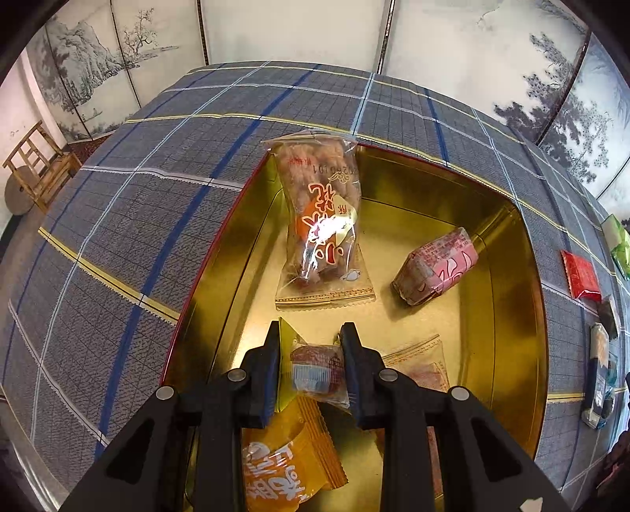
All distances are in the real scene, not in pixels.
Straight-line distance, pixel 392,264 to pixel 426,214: 2.2 inches.
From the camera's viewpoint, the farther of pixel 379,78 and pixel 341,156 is pixel 379,78.
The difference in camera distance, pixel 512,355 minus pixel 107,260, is -1.5 inches.
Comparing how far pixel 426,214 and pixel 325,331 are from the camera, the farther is pixel 426,214.
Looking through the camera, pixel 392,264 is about 6.2 inches away.
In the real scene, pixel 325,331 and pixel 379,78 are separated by 17.5 inches, point to point.
